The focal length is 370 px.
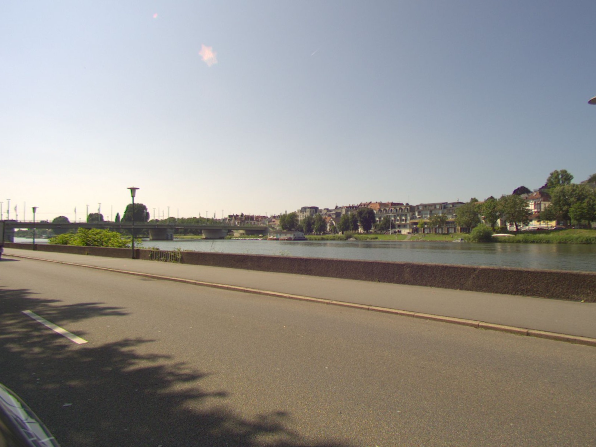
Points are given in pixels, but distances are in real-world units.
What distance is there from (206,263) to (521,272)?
480 inches

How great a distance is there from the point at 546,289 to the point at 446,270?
2.14m

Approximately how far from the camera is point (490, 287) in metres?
8.41

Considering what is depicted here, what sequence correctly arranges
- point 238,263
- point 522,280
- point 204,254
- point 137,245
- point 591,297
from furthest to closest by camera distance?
point 137,245, point 204,254, point 238,263, point 522,280, point 591,297

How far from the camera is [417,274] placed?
31.7 feet

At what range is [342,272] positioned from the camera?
11327 mm

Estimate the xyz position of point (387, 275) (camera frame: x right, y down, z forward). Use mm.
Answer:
(2503, 1412, 10261)

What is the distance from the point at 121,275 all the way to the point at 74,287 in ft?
13.9

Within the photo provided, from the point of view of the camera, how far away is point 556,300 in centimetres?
750

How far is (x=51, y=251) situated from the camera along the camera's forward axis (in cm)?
3180

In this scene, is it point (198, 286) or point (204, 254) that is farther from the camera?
point (204, 254)

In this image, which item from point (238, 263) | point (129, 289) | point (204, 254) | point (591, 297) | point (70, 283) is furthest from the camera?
point (204, 254)

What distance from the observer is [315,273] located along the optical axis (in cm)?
1207

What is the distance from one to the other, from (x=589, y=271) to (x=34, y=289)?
13659 mm

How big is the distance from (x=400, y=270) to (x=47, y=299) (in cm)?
864

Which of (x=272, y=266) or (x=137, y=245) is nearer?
(x=272, y=266)

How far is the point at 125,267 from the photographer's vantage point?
56.4 feet

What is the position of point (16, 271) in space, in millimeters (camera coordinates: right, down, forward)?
(-12033, 2008, 16368)

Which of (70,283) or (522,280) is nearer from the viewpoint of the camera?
(522,280)

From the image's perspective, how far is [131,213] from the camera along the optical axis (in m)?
21.1

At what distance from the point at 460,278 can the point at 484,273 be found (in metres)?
0.56

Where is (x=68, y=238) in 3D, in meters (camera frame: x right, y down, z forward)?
(-20.56, 1.28, 34.10)

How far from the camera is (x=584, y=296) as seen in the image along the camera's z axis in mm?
7241
